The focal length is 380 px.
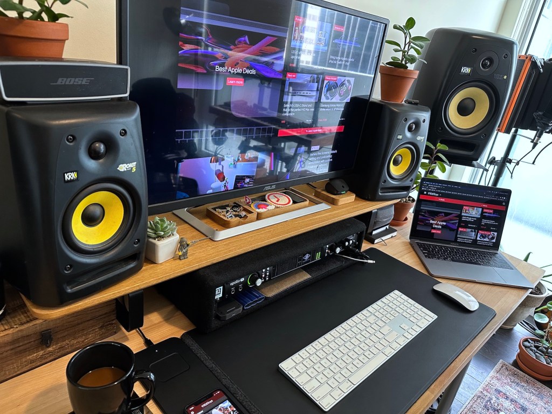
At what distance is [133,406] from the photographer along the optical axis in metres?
0.60

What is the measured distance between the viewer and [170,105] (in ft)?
2.55

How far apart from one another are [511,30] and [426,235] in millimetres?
1491

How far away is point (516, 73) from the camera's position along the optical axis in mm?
1517

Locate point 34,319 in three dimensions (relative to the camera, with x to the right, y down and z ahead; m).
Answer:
(-0.43, 0.20, 0.67)

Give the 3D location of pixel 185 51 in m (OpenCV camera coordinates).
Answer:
(-0.18, -0.31, 0.76)

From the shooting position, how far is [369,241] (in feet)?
4.50

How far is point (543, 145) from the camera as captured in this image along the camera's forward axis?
2240 millimetres

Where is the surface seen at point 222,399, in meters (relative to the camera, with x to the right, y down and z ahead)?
(-0.10, 0.35, 0.70)

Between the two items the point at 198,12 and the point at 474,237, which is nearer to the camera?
the point at 198,12

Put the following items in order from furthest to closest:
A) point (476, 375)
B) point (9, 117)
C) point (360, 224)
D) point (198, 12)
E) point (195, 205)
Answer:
point (476, 375), point (360, 224), point (195, 205), point (198, 12), point (9, 117)

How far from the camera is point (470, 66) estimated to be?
138 centimetres

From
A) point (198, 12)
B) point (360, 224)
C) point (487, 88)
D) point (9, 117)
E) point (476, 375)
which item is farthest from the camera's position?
point (476, 375)

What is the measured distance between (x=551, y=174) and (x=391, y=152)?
161cm

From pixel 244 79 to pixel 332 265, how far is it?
0.58 meters

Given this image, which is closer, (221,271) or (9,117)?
(9,117)

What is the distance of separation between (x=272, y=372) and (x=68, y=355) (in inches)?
16.0

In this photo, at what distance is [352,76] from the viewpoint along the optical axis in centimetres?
114

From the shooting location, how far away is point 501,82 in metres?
1.39

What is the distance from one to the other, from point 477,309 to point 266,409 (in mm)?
687

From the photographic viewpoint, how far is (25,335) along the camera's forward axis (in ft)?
2.19

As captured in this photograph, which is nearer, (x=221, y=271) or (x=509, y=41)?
(x=221, y=271)

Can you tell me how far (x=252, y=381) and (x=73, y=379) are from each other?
0.32 meters
